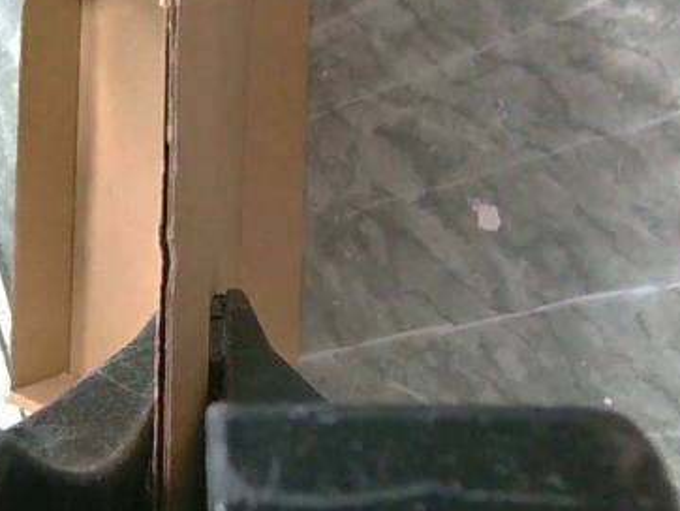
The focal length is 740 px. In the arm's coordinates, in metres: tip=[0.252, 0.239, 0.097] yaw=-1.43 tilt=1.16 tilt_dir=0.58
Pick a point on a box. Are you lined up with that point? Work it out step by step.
Box: pixel (124, 32)
Spot straight below the gripper: (445, 291)
Error right in the picture ~ -0.137 m
Error up in the picture ~ 0.106 m
Picture right, in the arm's axes = (cos(yaw), sin(yaw)) = (cos(-1.43), sin(-1.43)) = (0.140, -0.990)
Picture up, in the arm's axes = (-sin(yaw), cos(yaw)) = (0.990, 0.140)
Move = error right * picture right + error up * picture up = -0.137 * (0.140, -0.990) + 0.106 * (0.990, 0.140) = (0.086, 0.150) m
Target = tip + move = (0.252, 0.239) + (0.086, 0.150) = (0.338, 0.389) m
Distance to move = sqrt(0.086**2 + 0.150**2) = 0.173 m
Lined up (within 0.02 m)? 0.173 >= 0.02, so no
